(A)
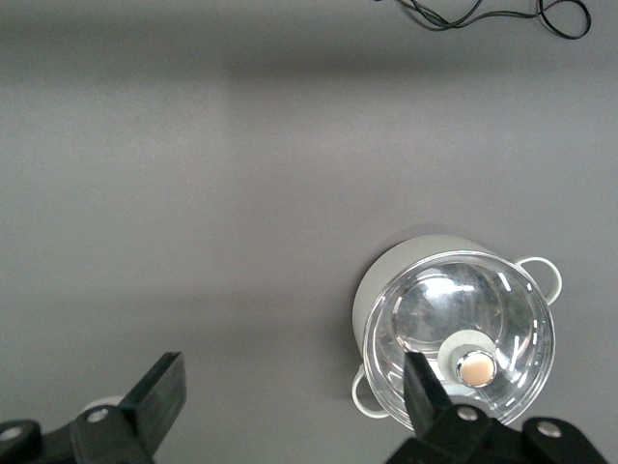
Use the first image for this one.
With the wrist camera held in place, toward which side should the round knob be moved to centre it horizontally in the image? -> left
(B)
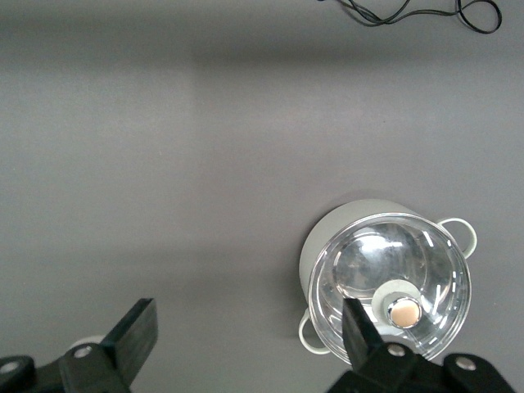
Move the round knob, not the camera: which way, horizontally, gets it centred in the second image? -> left
